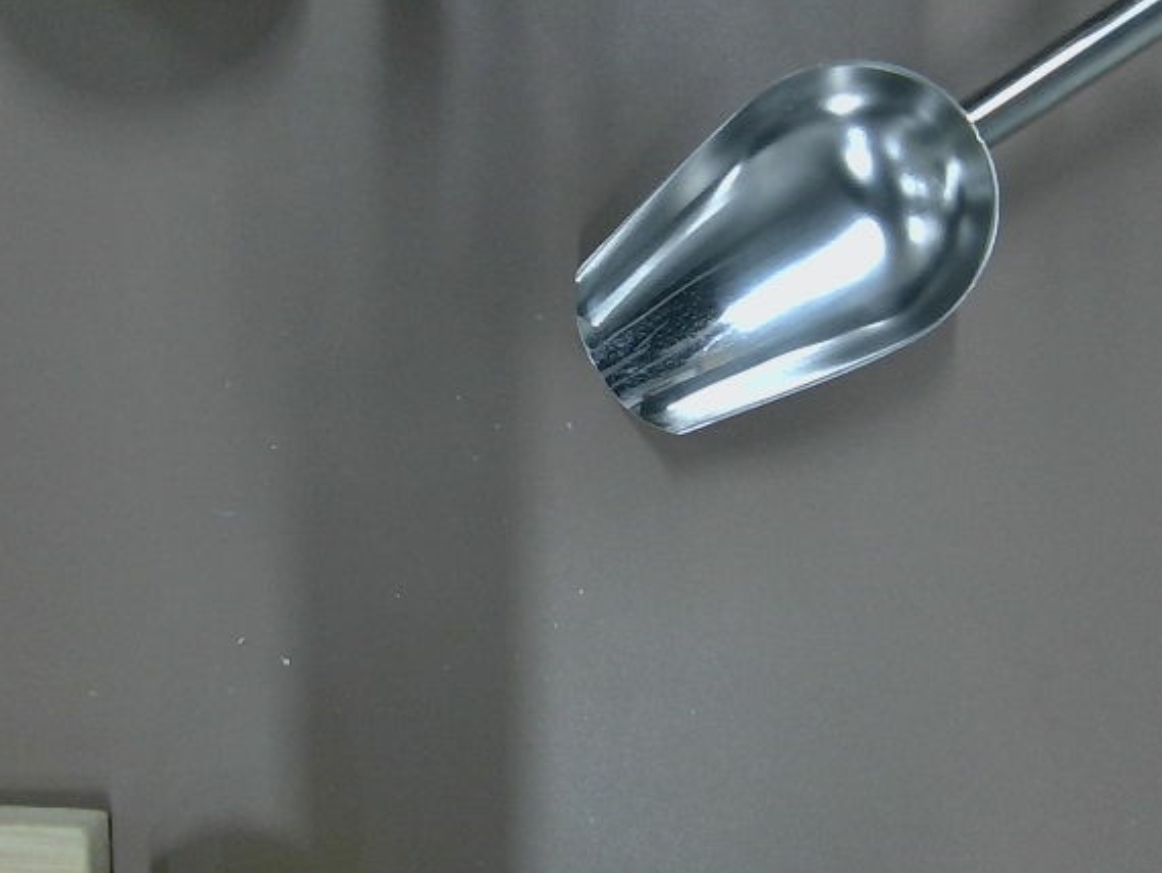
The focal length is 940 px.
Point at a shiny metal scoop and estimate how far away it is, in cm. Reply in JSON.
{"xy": [796, 249], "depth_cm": 32.2}
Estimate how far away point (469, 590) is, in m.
0.358
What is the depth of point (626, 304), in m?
0.335
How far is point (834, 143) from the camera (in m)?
0.318
